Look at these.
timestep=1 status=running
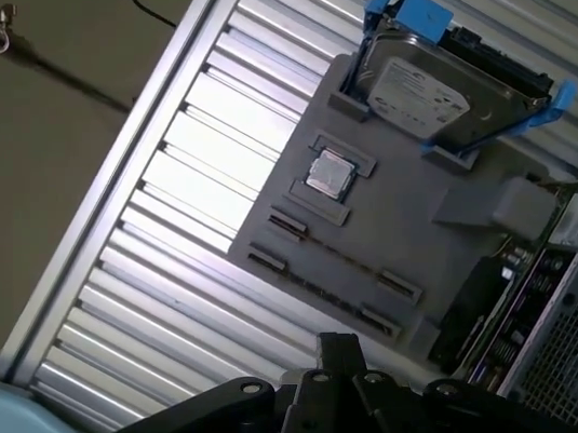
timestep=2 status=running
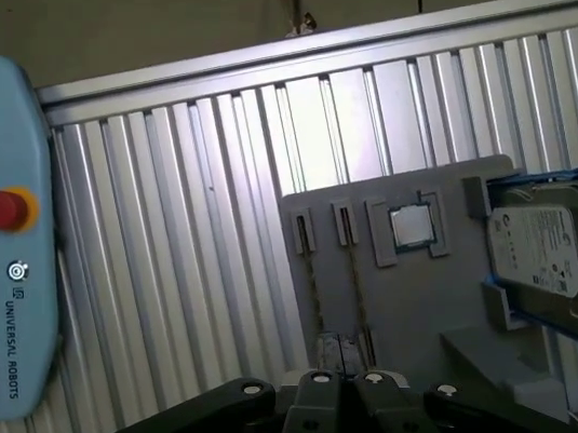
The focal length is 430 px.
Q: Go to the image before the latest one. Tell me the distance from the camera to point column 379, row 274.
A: 0.363 m
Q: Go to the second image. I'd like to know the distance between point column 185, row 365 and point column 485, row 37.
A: 0.395 m
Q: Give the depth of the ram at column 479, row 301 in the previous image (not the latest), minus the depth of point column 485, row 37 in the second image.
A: -0.064 m
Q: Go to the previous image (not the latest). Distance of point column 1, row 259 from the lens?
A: 1.176 m
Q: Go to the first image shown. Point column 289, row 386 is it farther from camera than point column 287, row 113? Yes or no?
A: no
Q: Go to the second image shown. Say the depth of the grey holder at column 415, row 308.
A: 0.367 m
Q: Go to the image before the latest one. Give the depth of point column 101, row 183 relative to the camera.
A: 0.381 m
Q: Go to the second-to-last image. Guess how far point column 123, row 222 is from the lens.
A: 0.384 m
